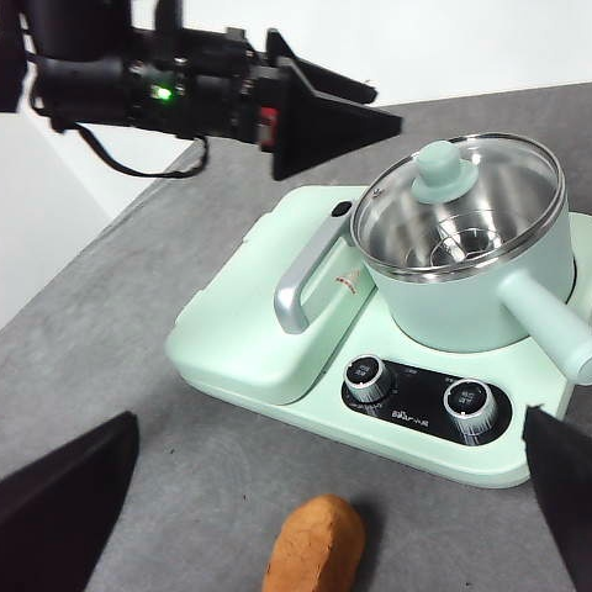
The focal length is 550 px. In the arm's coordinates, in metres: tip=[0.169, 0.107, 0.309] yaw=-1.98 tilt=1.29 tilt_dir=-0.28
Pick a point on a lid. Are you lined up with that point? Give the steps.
Lid: at (464, 204)
Going straight down, the gripper lands: below the image
Offset right in the image: about 0.046 m
Offset up in the image: about 0.288 m
Image right, in the arm's axes = (cos(yaw), sin(yaw)) = (cos(-1.98), sin(-1.98)) = (-0.398, -0.917)
Image up, in the arm's axes = (-sin(yaw), cos(yaw)) = (0.917, -0.398)
Move = offset right * image right + offset up * image up = 0.046 * (-0.398, -0.917) + 0.288 * (0.917, -0.398) = (0.246, -0.157) m
Goal = tip + move = (0.169, 0.107) + (0.246, -0.157) = (0.415, -0.050) m
Distance to move = sqrt(0.246^2 + (-0.157)^2) = 0.292 m
Lined up (within 0.02 m)? 0.292 >= 0.02, so no
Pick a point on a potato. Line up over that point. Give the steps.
Potato: at (318, 545)
Going straight down, the gripper lands: below the image
Offset right in the image: about -0.115 m
Offset up in the image: about 0.108 m
Image right, in the arm's axes = (cos(yaw), sin(yaw)) = (cos(-1.98), sin(-1.98)) = (-0.398, -0.917)
Image up, in the arm's axes = (-sin(yaw), cos(yaw)) = (0.917, -0.398)
Move = offset right * image right + offset up * image up = -0.115 * (-0.398, -0.917) + 0.108 * (0.917, -0.398) = (0.145, 0.062) m
Goal = tip + move = (0.169, 0.107) + (0.145, 0.062) = (0.314, 0.169) m
Distance to move = sqrt(0.145^2 + 0.062^2) = 0.158 m
Lined up before moving (within 0.02 m)? 0.158 >= 0.02, so no
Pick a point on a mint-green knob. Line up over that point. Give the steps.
Mint-green knob: at (445, 178)
Going straight down, the gripper lands: below the image
Offset right in the image: about 0.039 m
Offset up in the image: about 0.271 m
Image right, in the arm's axes = (cos(yaw), sin(yaw)) = (cos(-1.98), sin(-1.98)) = (-0.398, -0.917)
Image up, in the arm's axes = (-sin(yaw), cos(yaw)) = (0.917, -0.398)
Move = offset right * image right + offset up * image up = 0.039 * (-0.398, -0.917) + 0.271 * (0.917, -0.398) = (0.233, -0.144) m
Goal = tip + move = (0.169, 0.107) + (0.233, -0.144) = (0.402, -0.037) m
Distance to move = sqrt(0.233^2 + (-0.144)^2) = 0.274 m
Lined up before moving (within 0.02 m)? 0.274 >= 0.02, so no
